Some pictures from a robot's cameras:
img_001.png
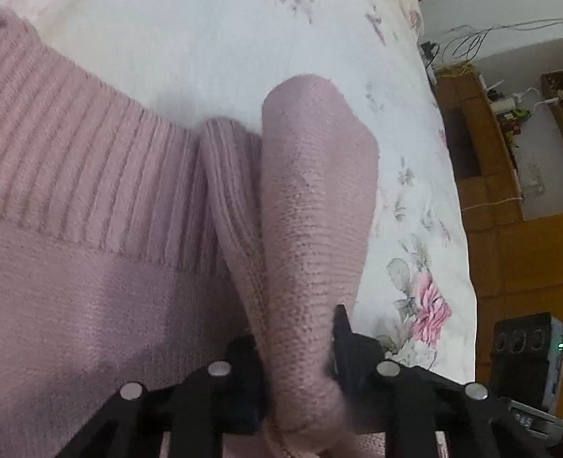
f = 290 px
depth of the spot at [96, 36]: 11.1 cm
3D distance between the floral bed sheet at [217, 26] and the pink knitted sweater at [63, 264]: 18.9 cm
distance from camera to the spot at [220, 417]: 6.5 cm
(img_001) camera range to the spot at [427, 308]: 31.6 cm
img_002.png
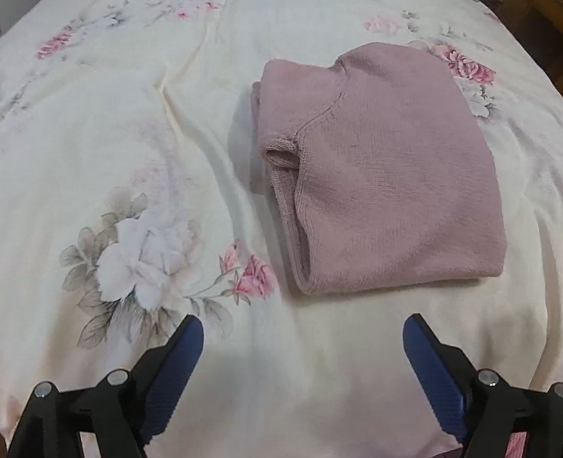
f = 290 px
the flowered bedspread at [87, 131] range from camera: 30.0 cm
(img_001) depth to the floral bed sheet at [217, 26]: 17.8 cm
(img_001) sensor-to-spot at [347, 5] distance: 37.6 cm
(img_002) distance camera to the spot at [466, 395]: 6.0 cm
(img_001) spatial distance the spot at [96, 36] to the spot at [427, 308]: 40.4 cm
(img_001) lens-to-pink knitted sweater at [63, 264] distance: 9.0 cm
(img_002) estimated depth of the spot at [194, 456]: 18.7 cm
